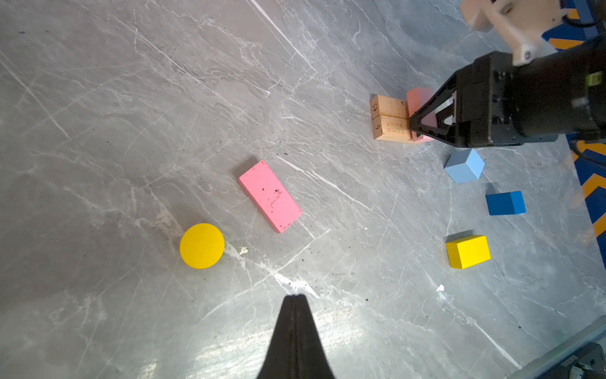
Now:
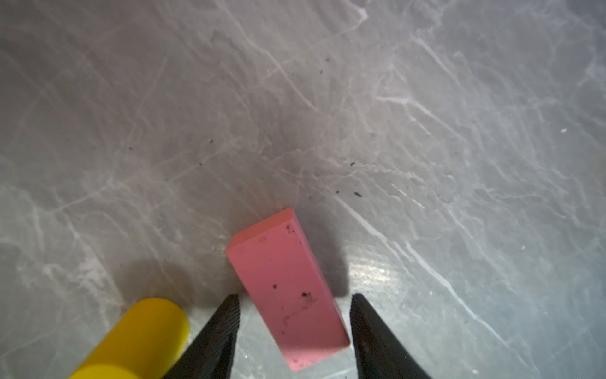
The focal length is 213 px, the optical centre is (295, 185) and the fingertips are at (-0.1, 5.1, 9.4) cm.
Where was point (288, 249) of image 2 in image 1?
[264, 171]
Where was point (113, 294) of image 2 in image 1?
[177, 229]
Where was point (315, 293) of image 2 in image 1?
[281, 189]
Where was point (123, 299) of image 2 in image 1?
[183, 231]
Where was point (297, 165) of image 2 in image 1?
[258, 146]
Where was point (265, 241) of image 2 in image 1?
[255, 169]
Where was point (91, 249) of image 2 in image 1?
[163, 204]
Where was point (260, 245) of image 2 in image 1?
[253, 172]
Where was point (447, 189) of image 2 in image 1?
[319, 146]
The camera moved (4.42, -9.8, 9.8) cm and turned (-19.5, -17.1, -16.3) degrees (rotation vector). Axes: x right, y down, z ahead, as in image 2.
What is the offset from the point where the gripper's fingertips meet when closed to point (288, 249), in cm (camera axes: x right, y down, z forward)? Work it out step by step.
In image 1: (264, 171)
Lens distortion: small
With the camera's turn undone = (264, 171) rotated by (19.5, 17.1, 16.3) degrees = (345, 94)
Shift in y = 94 − 249 = -155 px
Pixels from centre = 94 − 185 = -91 px
Depth = (focal length × move down − pixels from centre × move ahead) / shift = (213 × (-9.8) − (-91) × 9.8) / (-155) = (-2087.4 − (-891.8)) / (-155) = -1195.6 / (-155) = 7.7 cm
Right of the camera = (x − centre x) × depth / focal length = (288 − 295) × 7.7 / 213 = -0.3 cm
Down from the camera = (y − centre y) × depth / focal length = (249 − 185) × 7.7 / 213 = 2.3 cm
Offset = (right, down, depth) − fingertips = (-0.3, 2.3, 7.7) − (-0.1, 5.1, 9.4) = (-0.2, -2.8, -1.7) cm
Between the fingers? no
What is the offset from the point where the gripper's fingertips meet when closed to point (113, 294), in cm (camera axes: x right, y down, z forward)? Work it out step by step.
In image 1: (177, 229)
Lens distortion: small
With the camera's turn undone = (177, 229) rotated by (19.5, 17.1, 16.3) degrees = (252, 132)
Shift in y = 132 − 294 = -162 px
Pixels from centre = 132 − 185 = -53 px
Depth = (focal length × move down − pixels from centre × move ahead) / shift = (213 × (-9.8) − (-53) × 9.8) / (-162) = (-2087.4 − (-519.4)) / (-162) = -1568 / (-162) = 9.7 cm
Right of the camera ≈ -8.3 cm
Down from the camera ≈ 4.6 cm
Offset = (right, down, depth) − fingertips = (-8.3, 4.6, 9.7) − (-0.1, 5.1, 9.4) = (-8.2, -0.5, 0.3) cm
Between the fingers? no
